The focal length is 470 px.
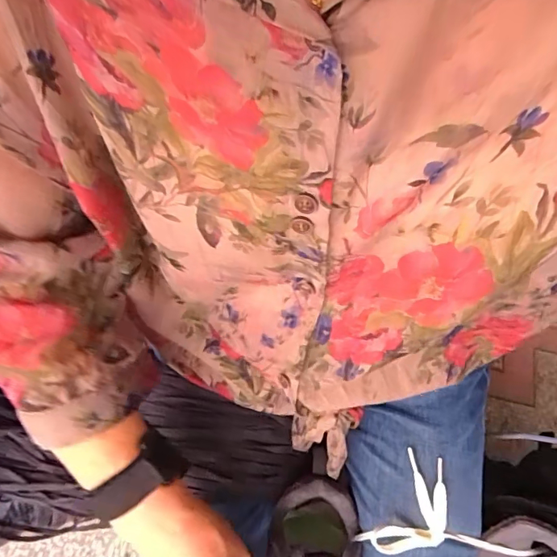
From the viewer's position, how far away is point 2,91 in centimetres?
21.9

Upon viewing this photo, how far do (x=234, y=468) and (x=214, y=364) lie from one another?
4.07 inches

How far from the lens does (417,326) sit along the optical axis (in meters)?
0.261

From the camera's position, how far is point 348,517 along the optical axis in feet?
1.448

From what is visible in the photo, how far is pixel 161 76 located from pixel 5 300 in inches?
6.62

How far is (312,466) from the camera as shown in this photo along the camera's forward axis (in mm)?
456

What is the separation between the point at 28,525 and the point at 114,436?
20.88 inches

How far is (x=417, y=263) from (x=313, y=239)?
0.058m

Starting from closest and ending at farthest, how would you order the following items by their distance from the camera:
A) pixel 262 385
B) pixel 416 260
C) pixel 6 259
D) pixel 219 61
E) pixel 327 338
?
pixel 219 61 < pixel 416 260 < pixel 6 259 < pixel 327 338 < pixel 262 385

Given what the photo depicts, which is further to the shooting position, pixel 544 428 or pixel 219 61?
pixel 544 428

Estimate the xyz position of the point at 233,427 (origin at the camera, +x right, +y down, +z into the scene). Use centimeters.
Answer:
(-4.0, 13.2, 42.2)

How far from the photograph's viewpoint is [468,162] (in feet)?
0.661

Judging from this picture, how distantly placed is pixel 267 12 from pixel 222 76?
0.032 meters

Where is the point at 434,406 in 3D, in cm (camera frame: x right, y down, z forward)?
(14.4, 11.8, 43.0)

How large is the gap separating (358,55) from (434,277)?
0.405ft

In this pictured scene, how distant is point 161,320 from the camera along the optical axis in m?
0.401

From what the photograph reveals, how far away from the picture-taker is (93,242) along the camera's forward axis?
0.960 feet

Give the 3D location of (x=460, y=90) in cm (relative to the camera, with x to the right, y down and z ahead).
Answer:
(7.2, -7.4, 18.1)

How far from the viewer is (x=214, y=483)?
1.299 feet

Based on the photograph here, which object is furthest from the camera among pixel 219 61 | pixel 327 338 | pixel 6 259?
pixel 327 338

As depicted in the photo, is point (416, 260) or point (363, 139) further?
point (416, 260)

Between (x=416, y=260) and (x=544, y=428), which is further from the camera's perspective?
(x=544, y=428)

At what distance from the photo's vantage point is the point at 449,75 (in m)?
0.182
